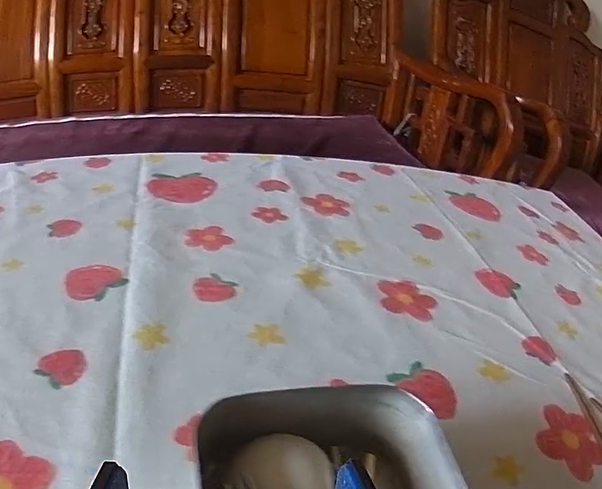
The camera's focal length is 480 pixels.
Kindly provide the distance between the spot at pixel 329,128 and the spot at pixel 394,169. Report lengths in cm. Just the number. 50.7
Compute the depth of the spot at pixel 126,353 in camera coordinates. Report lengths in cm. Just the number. 30.1
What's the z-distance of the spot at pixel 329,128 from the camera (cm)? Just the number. 115.8
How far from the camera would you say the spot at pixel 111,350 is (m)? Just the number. 0.301
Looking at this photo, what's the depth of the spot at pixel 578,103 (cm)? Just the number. 143.2
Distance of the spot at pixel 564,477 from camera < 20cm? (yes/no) no
